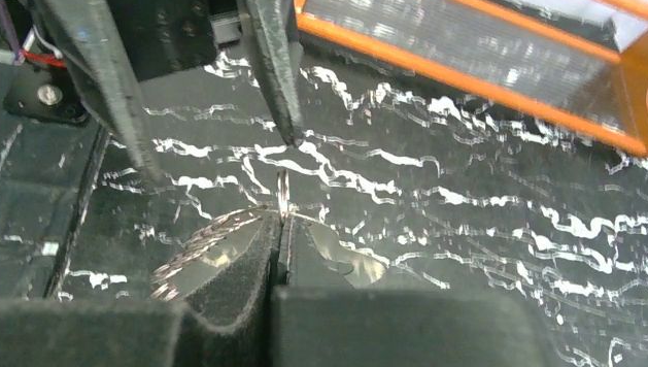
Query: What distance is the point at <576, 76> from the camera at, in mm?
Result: Approximately 639 millimetres.
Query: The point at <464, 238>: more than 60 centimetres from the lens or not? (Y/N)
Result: N.
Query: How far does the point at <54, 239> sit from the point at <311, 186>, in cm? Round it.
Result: Approximately 22 centimetres.
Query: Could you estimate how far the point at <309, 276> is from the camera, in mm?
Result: Approximately 91 millimetres.
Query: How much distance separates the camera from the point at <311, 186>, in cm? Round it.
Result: Approximately 43 centimetres.
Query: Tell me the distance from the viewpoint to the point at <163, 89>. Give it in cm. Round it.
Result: Approximately 44 centimetres.
